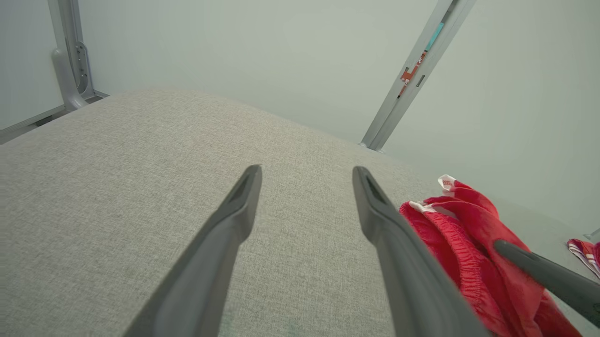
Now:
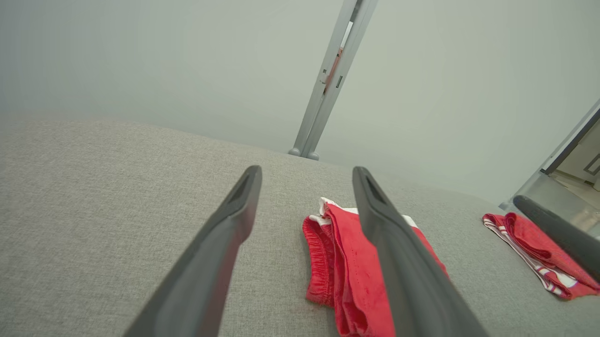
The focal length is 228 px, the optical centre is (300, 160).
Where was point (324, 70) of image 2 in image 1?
[407, 68]
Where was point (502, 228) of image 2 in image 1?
[590, 257]
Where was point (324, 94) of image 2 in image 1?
[402, 92]
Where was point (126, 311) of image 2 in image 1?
[259, 252]
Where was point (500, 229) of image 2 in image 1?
[588, 257]
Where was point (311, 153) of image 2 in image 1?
[378, 150]
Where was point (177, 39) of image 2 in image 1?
[271, 30]
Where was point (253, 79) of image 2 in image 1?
[333, 72]
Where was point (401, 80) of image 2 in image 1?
[489, 84]
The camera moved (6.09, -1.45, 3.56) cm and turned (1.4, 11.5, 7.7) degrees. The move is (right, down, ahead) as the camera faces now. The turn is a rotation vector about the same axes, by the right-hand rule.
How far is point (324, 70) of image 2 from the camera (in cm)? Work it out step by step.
In image 1: (407, 68)
Lens distortion: small
With the camera's turn undone = (407, 68) rotated by (-1.4, -11.5, -7.7) degrees = (343, 70)
Shift in x = 343 - 324 = 19 px
Pixels from centre = 343 - 300 = 43 px
Depth = (focal length * move right - pixels from centre * move ahead) / shift = (228 * 6.09 - 43 * 3.56) / 19 = (1388.52 - 153.08) / 19 = 1235.44 / 19 = 65.0 cm
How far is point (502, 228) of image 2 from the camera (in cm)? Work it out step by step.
In image 1: (590, 257)
Lens distortion: too large to triangulate
Depth by eye: about 43.0 cm
